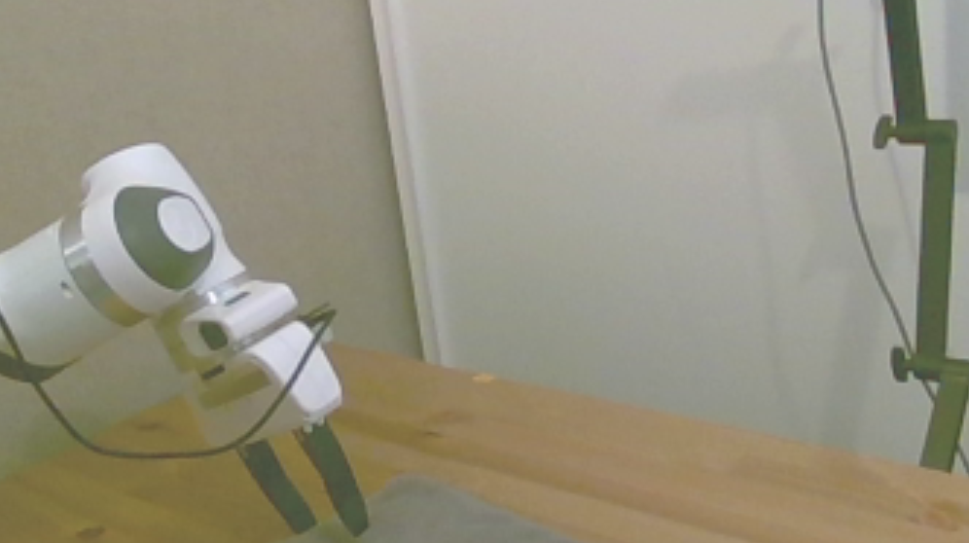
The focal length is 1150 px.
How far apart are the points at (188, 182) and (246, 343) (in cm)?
14.5
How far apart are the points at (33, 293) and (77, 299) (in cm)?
3.2
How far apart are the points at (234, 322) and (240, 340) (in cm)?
1.4
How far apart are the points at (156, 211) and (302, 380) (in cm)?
16.4
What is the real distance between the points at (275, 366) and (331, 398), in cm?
4.9
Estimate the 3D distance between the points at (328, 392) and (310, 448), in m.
0.056
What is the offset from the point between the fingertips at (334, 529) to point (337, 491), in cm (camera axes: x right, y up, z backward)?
0.8, 4.3, 4.8
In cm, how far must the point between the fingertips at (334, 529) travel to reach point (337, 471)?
7.4
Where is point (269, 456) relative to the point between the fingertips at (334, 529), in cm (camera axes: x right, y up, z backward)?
-5.8, 5.4, -2.9
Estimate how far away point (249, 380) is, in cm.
90.2
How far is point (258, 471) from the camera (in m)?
0.972
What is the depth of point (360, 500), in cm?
90.6
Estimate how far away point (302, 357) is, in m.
0.860
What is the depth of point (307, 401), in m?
0.850
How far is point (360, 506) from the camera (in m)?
0.905
